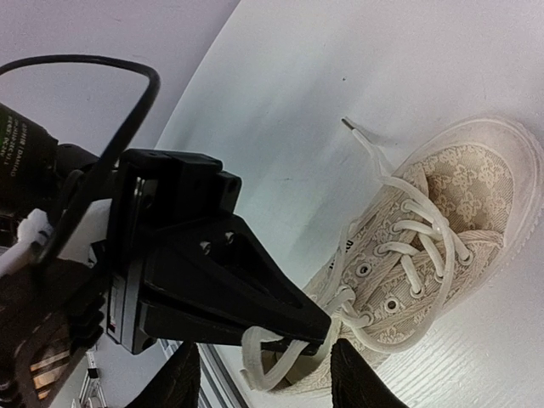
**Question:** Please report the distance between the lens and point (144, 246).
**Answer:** About 0.110 metres

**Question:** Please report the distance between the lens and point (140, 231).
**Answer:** About 0.114 metres

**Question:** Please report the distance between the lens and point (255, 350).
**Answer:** About 0.114 metres

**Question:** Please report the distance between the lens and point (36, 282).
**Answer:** About 0.061 metres

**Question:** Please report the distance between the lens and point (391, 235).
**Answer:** About 0.157 metres

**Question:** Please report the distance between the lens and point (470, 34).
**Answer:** About 0.180 metres

